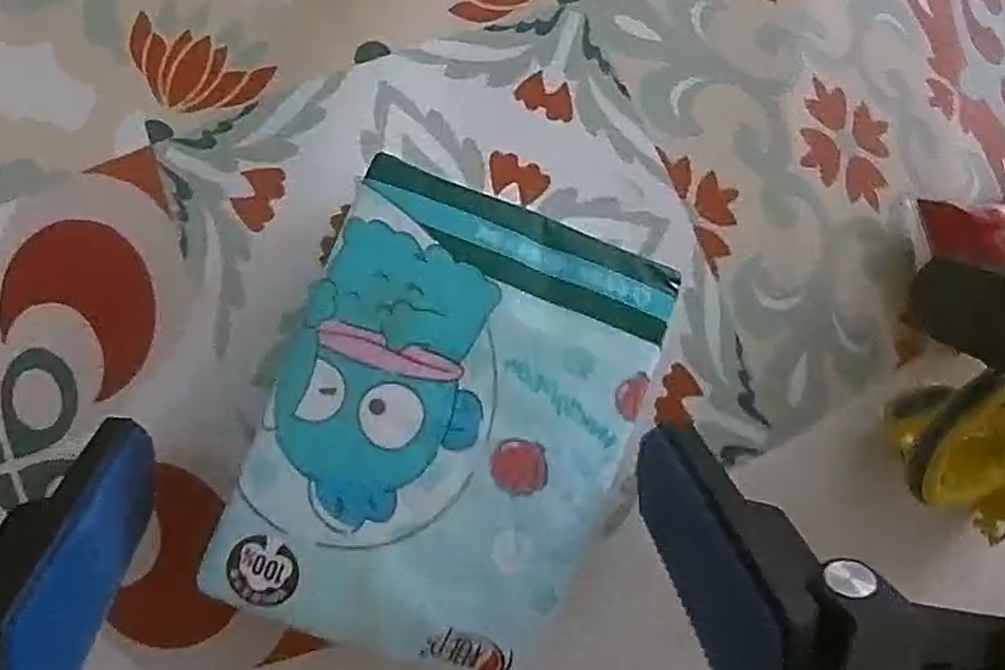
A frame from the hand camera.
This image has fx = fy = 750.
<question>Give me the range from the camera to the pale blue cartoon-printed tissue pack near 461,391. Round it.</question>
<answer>10 centimeters</answer>
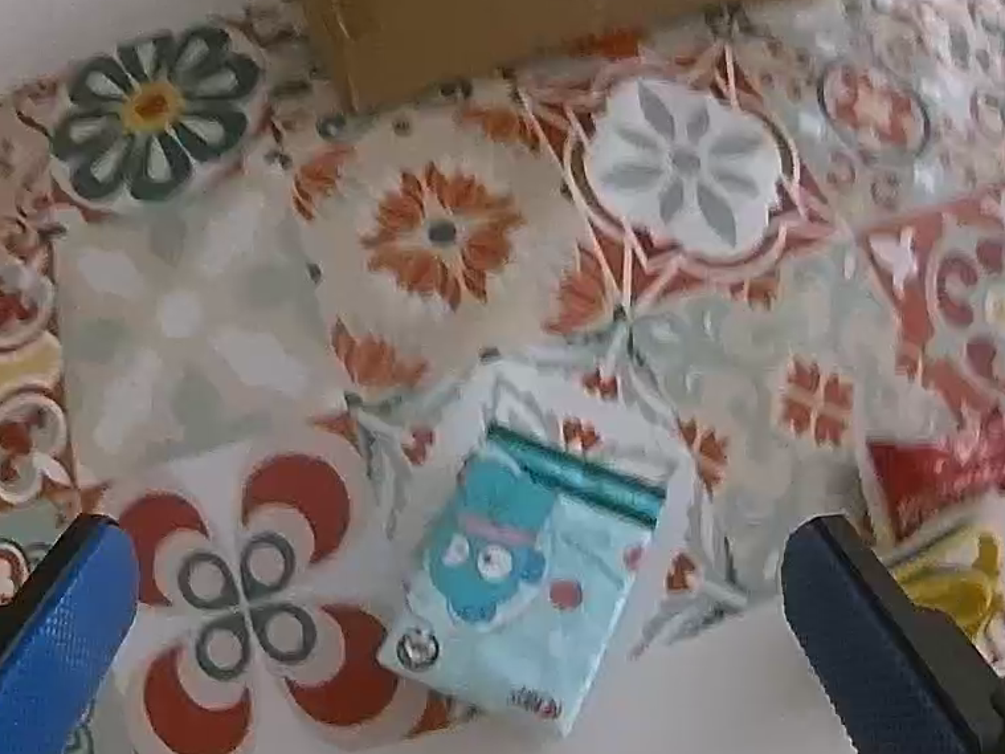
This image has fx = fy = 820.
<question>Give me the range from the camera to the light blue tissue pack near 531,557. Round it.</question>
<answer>20 centimeters</answer>
